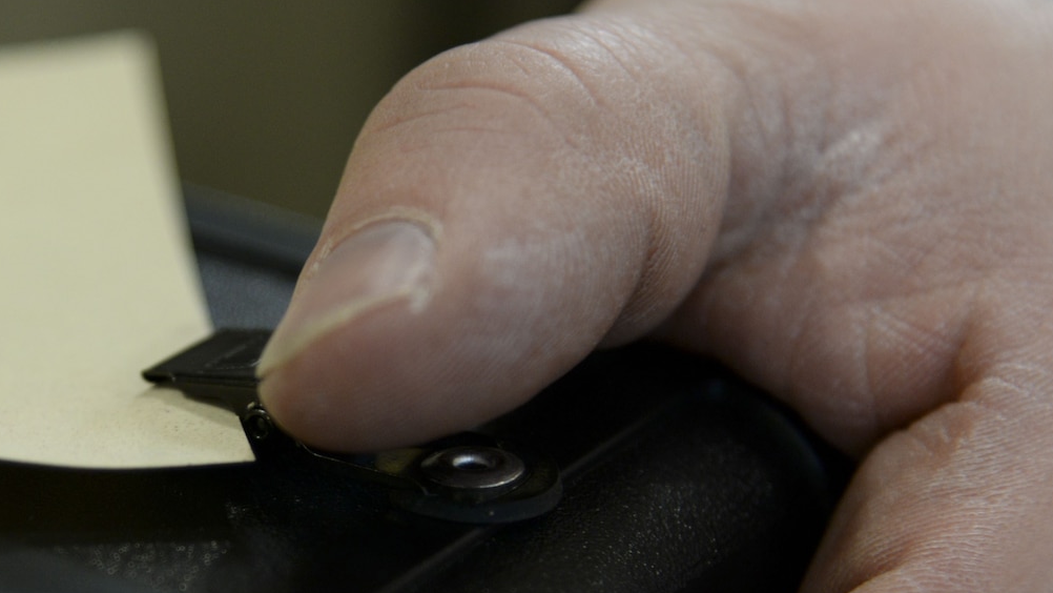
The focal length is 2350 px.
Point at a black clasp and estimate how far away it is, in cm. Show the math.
Position in the image: (394, 472)
Edges: (150, 367), (545, 510)
Size in pixels = √((545 - 150)² + (510 - 367)²) = 420 px
Real size ≈ 3.3 cm
Depth = focal length × real size / size in pixels = 2350 × 3.3 / 420 = 18.5 cm
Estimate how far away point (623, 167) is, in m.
0.200
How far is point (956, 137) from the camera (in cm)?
23.2
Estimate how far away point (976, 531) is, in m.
0.203
